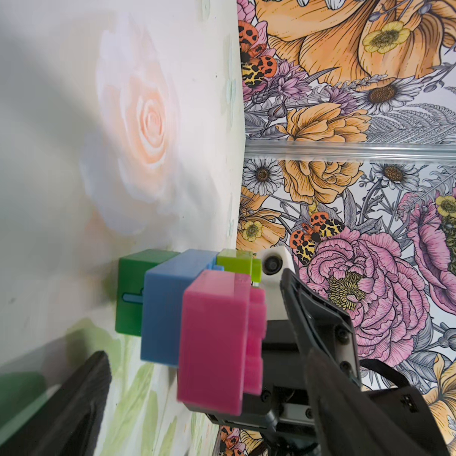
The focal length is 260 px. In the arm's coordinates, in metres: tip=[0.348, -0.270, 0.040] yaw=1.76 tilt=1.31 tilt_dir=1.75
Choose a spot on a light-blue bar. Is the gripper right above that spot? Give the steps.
Light-blue bar: at (165, 312)
Going straight down, the gripper lands at: (123, 343)
Gap right in the picture ≈ -0.002 m
Gap up in the picture ≈ 0.024 m
Picture right, in the arm's axes = (cos(yaw), sin(yaw)) = (cos(1.76), sin(1.76)) = (-0.188, 0.982)
Picture up, in the arm's axes = (-sin(yaw), cos(yaw)) = (-0.982, -0.188)
Move = gap right × picture right + gap up × picture up = -0.002 × (-0.188, 0.982) + 0.024 × (-0.982, -0.188) = (-0.023, -0.006) m
Goal = tip + move = (0.348, -0.270) + (-0.023, -0.006) = (0.325, -0.276) m
Distance to move = √((-0.023)² + (-0.006)²) = 0.024 m
Lined up (within 0.02 m)? 0.024 ≥ 0.02, so no
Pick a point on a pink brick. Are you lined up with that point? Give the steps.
Pink brick: at (216, 339)
Going straight down, the gripper lands at: (123, 343)
Gap right in the picture ≈ -0.010 m, after correcting for the viewing angle (in raw pixels, the point is right of the landing spot)
Gap up in the picture ≈ 0.026 m
Picture right, in the arm's axes = (cos(yaw), sin(yaw)) = (cos(1.76), sin(1.76)) = (-0.188, 0.982)
Picture up, in the arm's axes = (-sin(yaw), cos(yaw)) = (-0.982, -0.188)
Move = gap right × picture right + gap up × picture up = -0.010 × (-0.188, 0.982) + 0.026 × (-0.982, -0.188) = (-0.024, -0.015) m
Goal = tip + move = (0.348, -0.270) + (-0.024, -0.015) = (0.324, -0.285) m
Distance to move = √((-0.024)² + (-0.015)²) = 0.028 m
Lined up (within 0.02 m)? 0.028 ≥ 0.02, so no
